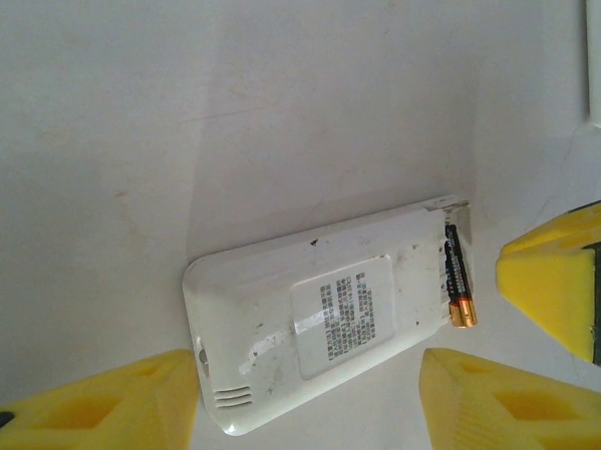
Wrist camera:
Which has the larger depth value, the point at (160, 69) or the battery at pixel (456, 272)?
the battery at pixel (456, 272)

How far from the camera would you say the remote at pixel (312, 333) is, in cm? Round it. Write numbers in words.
twelve centimetres

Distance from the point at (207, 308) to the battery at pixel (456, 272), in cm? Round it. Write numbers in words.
ten centimetres

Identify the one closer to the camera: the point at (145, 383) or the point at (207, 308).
the point at (145, 383)

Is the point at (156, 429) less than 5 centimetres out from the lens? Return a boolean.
false

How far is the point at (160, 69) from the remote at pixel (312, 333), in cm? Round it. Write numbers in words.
nine centimetres

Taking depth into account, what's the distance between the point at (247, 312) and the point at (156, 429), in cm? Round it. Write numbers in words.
four centimetres

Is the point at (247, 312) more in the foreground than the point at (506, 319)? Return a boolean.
true

